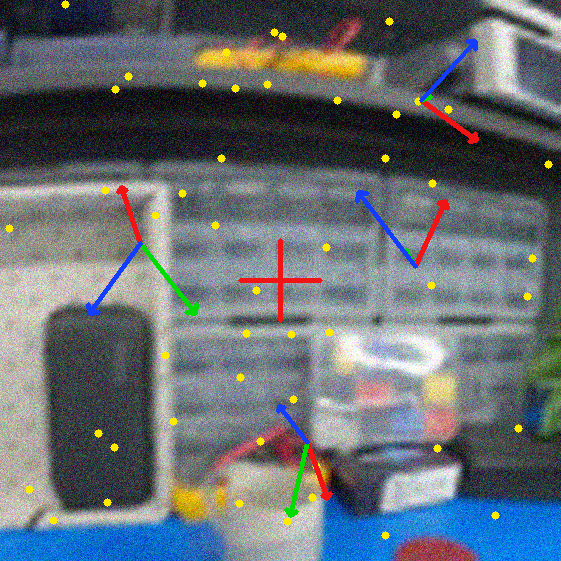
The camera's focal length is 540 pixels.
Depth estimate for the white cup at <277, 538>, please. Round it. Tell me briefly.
The camera is 0.37 metres from the white cup at <277, 538>.
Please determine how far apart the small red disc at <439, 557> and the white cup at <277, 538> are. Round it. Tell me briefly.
It comes to 0.21 metres.
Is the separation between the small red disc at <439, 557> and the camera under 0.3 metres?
No.
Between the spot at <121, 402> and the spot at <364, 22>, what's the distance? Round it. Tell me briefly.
Straight line: 0.69 metres.
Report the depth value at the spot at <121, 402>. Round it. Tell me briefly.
The depth is 0.51 metres.
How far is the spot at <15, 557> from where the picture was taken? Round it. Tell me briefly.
0.43 metres.
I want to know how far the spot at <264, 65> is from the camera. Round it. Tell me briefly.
0.55 metres from the camera.
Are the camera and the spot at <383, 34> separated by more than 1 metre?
No.
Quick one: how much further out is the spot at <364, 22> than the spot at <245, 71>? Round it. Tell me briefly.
I'd say 0.34 metres.
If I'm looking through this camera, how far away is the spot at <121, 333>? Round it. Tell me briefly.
Roughly 0.50 metres from the viewpoint.
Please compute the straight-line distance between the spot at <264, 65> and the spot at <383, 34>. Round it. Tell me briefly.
Around 0.38 metres, point to point.
